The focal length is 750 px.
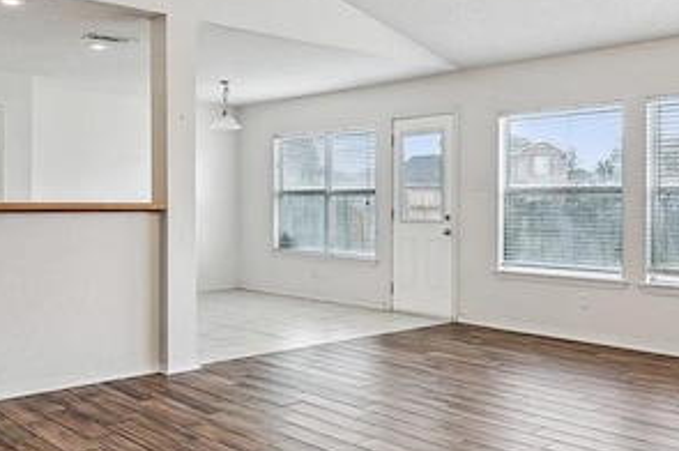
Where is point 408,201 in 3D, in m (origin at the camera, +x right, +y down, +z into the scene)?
(0.69, -0.26, 7.59)

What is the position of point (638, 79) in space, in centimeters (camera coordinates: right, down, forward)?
(232, -114, 582)

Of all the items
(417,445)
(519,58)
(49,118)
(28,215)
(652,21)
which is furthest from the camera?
(49,118)

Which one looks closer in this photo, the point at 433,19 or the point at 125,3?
the point at 125,3

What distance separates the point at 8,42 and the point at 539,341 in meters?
4.89

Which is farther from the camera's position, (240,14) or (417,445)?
(240,14)

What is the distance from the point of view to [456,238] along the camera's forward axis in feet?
23.4

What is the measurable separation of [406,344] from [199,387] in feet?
6.53

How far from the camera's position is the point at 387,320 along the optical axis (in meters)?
7.17

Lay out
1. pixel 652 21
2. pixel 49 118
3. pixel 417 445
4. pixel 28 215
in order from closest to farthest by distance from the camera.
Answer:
pixel 417 445
pixel 28 215
pixel 652 21
pixel 49 118

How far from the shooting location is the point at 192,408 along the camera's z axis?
4172mm

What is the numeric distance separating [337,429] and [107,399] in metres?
1.42

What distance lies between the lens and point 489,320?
6.90 m

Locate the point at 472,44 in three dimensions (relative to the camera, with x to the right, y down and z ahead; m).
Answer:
(1.13, -1.54, 6.30)

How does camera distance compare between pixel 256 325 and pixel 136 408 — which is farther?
pixel 256 325

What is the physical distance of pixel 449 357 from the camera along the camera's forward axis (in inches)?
218

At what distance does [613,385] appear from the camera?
475cm

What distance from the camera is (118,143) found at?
8.39 m

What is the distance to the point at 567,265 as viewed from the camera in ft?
21.0

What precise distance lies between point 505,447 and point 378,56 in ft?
12.0

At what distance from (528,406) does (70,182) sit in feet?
18.5

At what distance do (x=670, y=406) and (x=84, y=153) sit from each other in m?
6.28

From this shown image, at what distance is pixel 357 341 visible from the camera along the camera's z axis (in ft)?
20.1
